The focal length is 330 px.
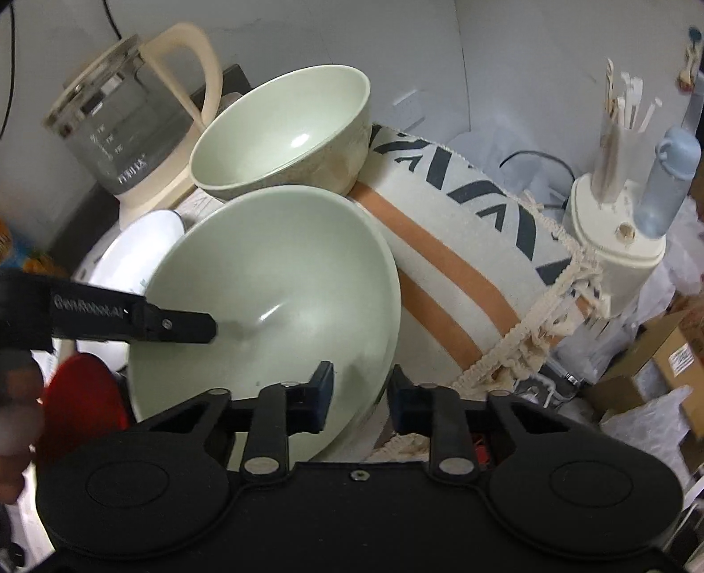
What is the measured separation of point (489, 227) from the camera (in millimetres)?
199

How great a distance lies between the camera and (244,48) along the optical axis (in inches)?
16.65

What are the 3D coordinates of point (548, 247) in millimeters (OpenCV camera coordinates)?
(127, -25, 186)

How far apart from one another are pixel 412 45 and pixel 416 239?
650mm

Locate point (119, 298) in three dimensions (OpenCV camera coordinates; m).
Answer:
(-0.095, 0.004, 0.111)

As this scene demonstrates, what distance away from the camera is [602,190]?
429 mm

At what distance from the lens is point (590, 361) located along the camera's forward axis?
0.51m

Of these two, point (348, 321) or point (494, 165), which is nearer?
point (348, 321)

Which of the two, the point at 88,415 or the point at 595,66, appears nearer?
the point at 88,415

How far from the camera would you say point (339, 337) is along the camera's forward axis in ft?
0.57

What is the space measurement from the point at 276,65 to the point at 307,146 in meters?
0.34

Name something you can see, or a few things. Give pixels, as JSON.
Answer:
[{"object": "red dish", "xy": [83, 398]}, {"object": "pale blue bottle", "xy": [669, 175]}]

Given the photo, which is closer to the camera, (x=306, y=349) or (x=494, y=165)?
(x=306, y=349)

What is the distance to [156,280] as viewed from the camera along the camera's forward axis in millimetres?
172

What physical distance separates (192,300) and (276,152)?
171 millimetres

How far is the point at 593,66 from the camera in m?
0.42

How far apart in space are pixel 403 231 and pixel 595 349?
0.54 meters

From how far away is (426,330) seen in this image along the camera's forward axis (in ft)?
0.61
